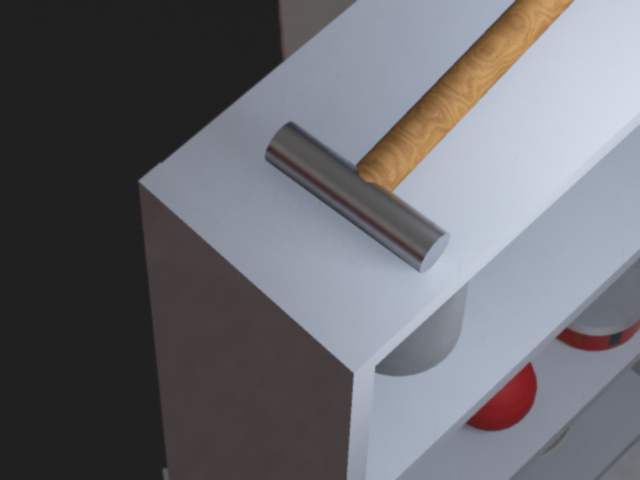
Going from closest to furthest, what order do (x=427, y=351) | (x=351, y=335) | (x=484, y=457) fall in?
(x=351, y=335), (x=427, y=351), (x=484, y=457)

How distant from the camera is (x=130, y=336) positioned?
109.88 inches

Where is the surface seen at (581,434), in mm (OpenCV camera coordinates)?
(220, 163, 1939)

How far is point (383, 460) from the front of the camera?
1445mm

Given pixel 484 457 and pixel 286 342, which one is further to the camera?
pixel 484 457

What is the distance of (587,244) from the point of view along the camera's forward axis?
1523 mm

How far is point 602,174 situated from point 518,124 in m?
0.254

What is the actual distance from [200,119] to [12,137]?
9.41 inches

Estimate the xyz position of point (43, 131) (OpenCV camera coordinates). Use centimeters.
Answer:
(-35.1, -13.8, 293.0)

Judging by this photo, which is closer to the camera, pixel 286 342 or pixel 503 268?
pixel 286 342

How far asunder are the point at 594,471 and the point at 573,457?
0.069 feet

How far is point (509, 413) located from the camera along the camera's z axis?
5.434ft

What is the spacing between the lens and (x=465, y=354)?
1.482 meters

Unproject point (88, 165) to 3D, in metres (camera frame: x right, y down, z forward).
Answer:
(-0.291, -0.094, 2.907)

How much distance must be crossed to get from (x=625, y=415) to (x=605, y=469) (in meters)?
0.051

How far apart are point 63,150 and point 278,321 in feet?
5.535

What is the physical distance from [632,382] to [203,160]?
76.6 cm

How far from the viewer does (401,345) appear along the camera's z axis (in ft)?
4.709

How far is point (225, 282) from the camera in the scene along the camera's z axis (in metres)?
1.287

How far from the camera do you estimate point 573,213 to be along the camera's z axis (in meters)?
1.535

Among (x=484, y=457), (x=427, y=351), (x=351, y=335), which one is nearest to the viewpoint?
(x=351, y=335)

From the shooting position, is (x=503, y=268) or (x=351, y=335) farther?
(x=503, y=268)

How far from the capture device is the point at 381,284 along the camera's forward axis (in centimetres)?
125.7
